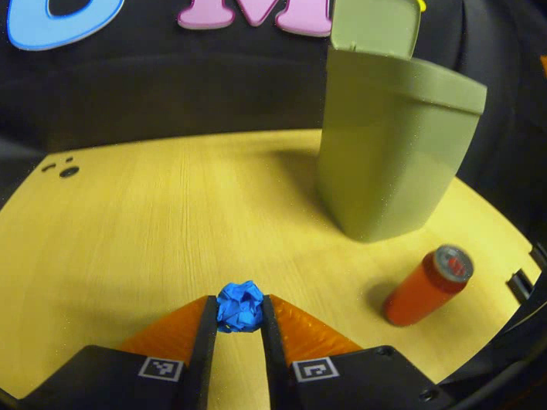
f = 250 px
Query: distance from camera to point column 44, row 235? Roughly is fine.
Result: about 27 centimetres
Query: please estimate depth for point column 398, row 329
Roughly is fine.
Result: about 24 centimetres
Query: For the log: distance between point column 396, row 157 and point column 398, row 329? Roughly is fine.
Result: about 23 centimetres
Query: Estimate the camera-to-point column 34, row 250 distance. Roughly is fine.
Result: about 24 centimetres
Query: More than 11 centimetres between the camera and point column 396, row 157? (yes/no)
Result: yes
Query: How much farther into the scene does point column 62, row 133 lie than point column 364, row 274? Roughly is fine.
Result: about 11 centimetres
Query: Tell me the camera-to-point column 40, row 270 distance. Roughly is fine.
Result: about 22 centimetres
